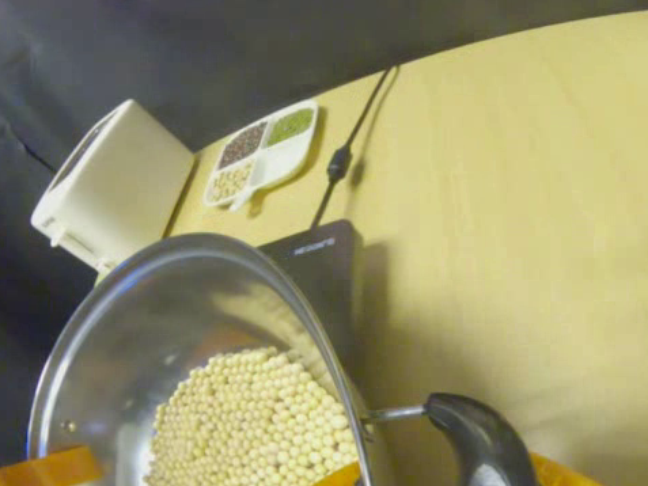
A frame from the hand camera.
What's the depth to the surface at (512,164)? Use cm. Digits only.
34
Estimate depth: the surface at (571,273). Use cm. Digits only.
25
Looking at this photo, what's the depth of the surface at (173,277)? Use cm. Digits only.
24
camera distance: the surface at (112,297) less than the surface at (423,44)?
yes
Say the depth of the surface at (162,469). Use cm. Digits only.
23
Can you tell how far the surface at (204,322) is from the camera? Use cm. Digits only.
25
